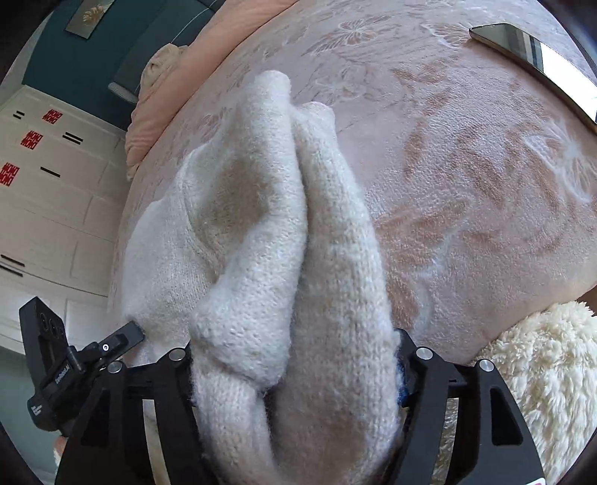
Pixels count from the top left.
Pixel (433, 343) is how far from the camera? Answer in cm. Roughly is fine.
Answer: Around 10 centimeters.
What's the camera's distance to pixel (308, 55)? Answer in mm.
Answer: Maybe 244 millimeters.
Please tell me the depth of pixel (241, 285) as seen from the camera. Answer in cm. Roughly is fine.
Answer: It's about 8 centimeters away.
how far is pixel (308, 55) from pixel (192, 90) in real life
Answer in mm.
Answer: That's roughly 766 millimeters.
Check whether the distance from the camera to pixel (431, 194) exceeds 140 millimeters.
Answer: No
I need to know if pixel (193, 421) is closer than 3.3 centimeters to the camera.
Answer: No
